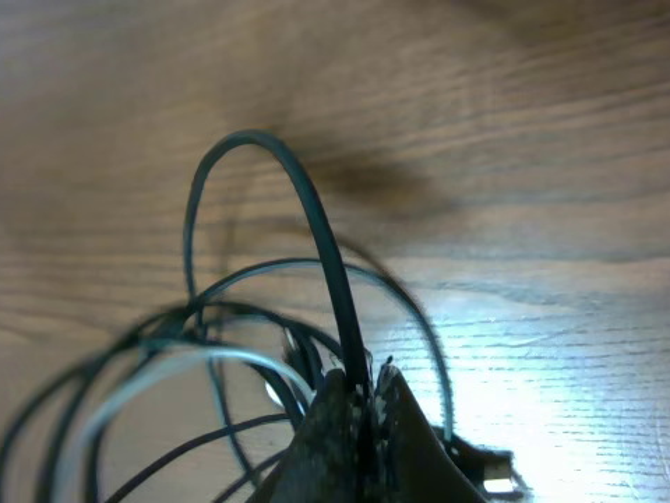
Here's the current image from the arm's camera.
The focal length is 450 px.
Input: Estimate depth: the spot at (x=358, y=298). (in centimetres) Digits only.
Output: 23.2
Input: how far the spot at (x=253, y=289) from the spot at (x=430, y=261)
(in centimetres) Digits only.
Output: 10.3
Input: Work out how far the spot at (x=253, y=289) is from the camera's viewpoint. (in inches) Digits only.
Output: 10.2
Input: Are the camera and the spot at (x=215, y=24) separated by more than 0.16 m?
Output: yes
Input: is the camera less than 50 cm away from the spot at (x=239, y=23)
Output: yes
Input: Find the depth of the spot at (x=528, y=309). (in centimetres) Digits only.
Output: 19.9
